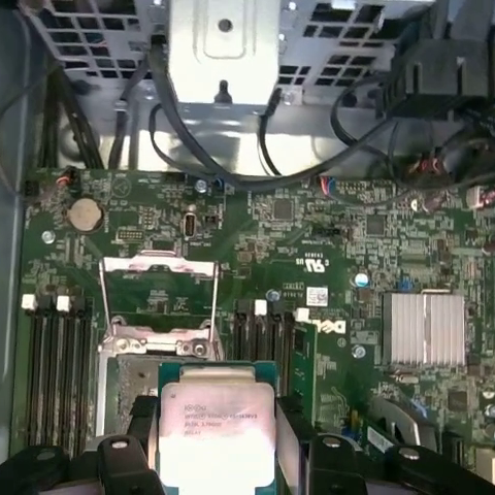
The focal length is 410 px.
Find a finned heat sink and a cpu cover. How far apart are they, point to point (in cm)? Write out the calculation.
Finned heat sink: at (422, 329), depth ≈ 24.0 cm
Cpu cover: at (180, 265), depth ≈ 23.1 cm
Offset across the image ≈ 14.7 cm
Depth offset = 24.0 - 23.1 = 0.9 cm
Total distance = sqrt(offset across the image^2 + depth offset^2) = sqrt(14.7^2 + 0.9^2) = 14.7 cm
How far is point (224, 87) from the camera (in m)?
0.178
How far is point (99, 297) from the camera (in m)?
0.253
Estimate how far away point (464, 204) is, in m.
0.255
